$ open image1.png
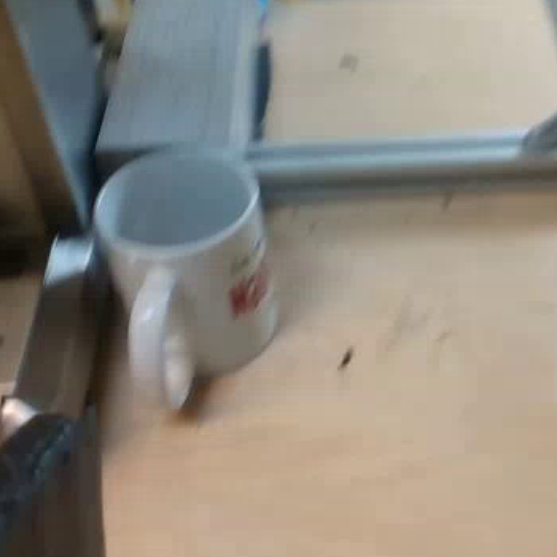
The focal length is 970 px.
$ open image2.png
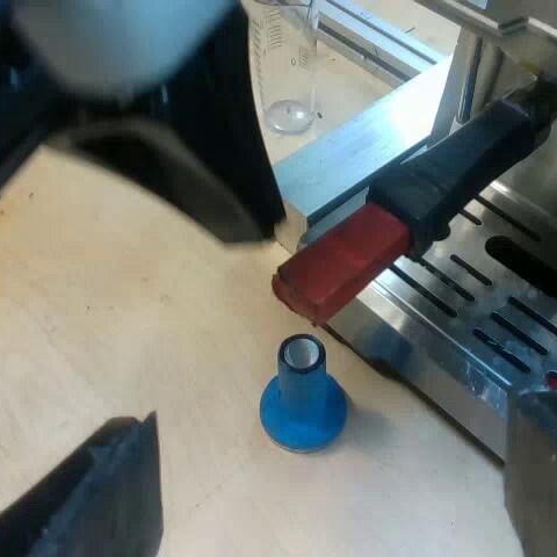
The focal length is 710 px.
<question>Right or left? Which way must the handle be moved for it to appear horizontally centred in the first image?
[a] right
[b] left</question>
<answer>a</answer>
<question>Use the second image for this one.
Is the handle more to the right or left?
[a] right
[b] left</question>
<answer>a</answer>
